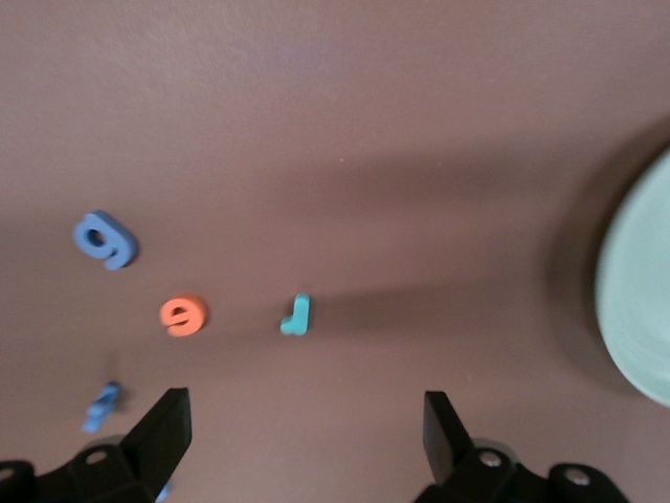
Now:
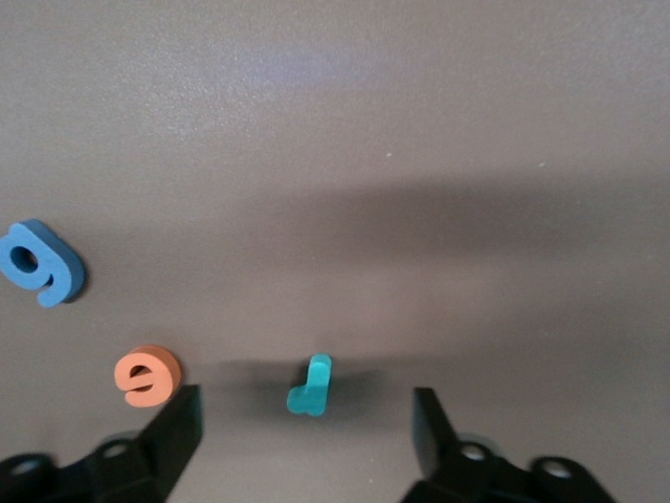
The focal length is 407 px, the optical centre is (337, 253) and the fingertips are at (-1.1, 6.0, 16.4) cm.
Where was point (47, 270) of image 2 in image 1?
[111, 245]
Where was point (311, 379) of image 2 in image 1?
[296, 311]
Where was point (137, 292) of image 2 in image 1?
[174, 257]
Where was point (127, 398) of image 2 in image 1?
[169, 331]
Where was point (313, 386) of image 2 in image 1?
[298, 315]
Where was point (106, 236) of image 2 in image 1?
[151, 218]
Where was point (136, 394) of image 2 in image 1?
[176, 327]
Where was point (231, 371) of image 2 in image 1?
[242, 307]
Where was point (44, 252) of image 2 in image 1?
[108, 232]
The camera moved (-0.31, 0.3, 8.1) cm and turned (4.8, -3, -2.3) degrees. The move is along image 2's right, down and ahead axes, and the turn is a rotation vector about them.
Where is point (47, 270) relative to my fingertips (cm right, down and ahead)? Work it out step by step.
In image 1: (111, 245)
Lens distortion: small
With the camera's turn undone = (111, 245) rotated by (-4.8, 3, 2.3) degrees = (138, 270)
Shift in x = 138 - 47 = 91 px
Pixels from centre = 138 - 337 = -199 px
Depth = (focal length × move right - pixels from centre × move ahead) / shift = (407 × (-0.31) - (-199) × 8.1) / 91 = (-126.17 - (-1611.9)) / 91 = 1485.73 / 91 = 16.3 cm
Right of the camera ≈ -11.8 cm
Down from the camera ≈ 0.7 cm
Offset = (right, down, depth) - fingertips = (-11.8, 0.7, 16.3) - (-1.1, 6.0, 16.4) = (-10.7, -5.3, -0.1) cm
Is that point where the fingertips would close? no
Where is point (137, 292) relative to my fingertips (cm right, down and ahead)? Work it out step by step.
In image 1: (174, 257)
Lens distortion: small
With the camera's turn undone = (174, 257) rotated by (-4.8, 3, 2.3) degrees = (197, 285)
Shift in x = 197 - 137 = 60 px
Pixels from centre = 197 - 337 = -140 px
Depth = (focal length × move right - pixels from centre × move ahead) / shift = (407 × (-0.31) - (-140) × 8.1) / 60 = (-126.17 - (-1134)) / 60 = 1007.83 / 60 = 16.8 cm
Right of the camera = (x - centre x) × depth / focal length = (137 - 337) × 16.8 / 407 = -8.3 cm
Down from the camera = (y - centre y) × depth / focal length = (292 - 253) × 16.8 / 407 = 1.6 cm
Offset = (right, down, depth) - fingertips = (-8.3, 1.6, 16.8) - (-1.1, 6.0, 16.4) = (-7.2, -4.4, 0.4) cm
Is that point where the fingertips would close? no
